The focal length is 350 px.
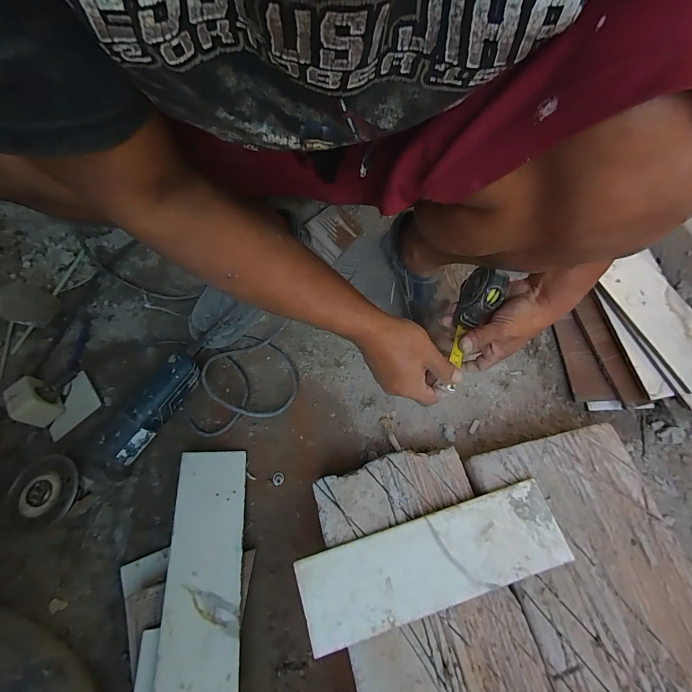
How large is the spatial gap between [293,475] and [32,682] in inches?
12.46

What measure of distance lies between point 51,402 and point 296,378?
385 millimetres

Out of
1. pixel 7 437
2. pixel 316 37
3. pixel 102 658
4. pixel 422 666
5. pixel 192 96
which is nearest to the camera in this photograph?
pixel 316 37

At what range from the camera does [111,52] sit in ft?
0.54

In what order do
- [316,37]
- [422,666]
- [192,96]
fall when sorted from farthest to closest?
[422,666], [192,96], [316,37]

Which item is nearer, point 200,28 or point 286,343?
point 200,28

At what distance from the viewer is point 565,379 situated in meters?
0.56

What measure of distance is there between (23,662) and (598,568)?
0.60 metres

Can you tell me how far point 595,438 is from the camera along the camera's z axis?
0.46 m

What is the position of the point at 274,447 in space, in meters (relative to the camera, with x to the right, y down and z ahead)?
(-0.112, 0.158, 0.550)

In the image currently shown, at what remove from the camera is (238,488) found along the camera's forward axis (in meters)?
0.51

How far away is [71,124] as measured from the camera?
0.19m

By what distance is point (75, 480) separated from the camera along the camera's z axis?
0.46 m

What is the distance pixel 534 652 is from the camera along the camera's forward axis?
37.5 centimetres

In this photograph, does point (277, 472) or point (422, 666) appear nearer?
point (422, 666)

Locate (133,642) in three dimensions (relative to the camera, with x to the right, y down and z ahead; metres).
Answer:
(-0.251, 0.350, 0.417)

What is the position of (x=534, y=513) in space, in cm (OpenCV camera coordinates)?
(22.4, 20.0, 42.1)

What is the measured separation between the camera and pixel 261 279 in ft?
1.04

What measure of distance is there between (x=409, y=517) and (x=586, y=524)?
208mm

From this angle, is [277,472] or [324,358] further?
[324,358]

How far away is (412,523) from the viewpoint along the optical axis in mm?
425

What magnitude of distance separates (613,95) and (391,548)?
1.436 feet

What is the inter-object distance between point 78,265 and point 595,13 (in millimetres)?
815
